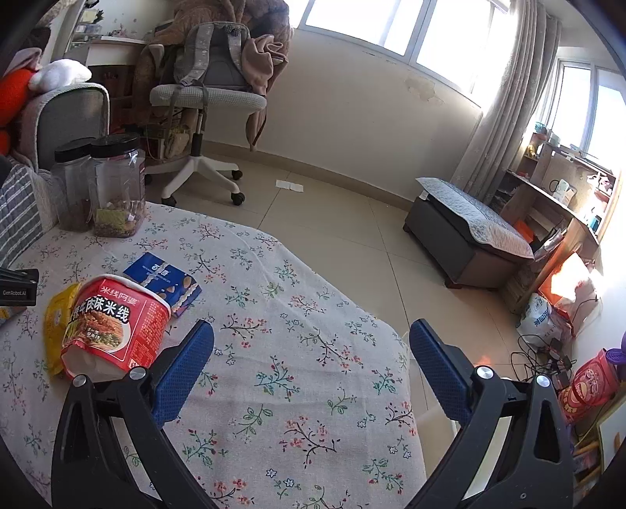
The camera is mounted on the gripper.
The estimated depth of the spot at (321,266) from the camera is 86.8 cm.
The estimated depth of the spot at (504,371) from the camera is 64.5 cm.
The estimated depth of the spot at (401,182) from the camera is 165.3 cm.
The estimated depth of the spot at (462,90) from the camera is 118.2 cm.
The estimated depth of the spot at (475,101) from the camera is 120.7 cm.
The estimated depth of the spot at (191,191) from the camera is 101.9 cm.
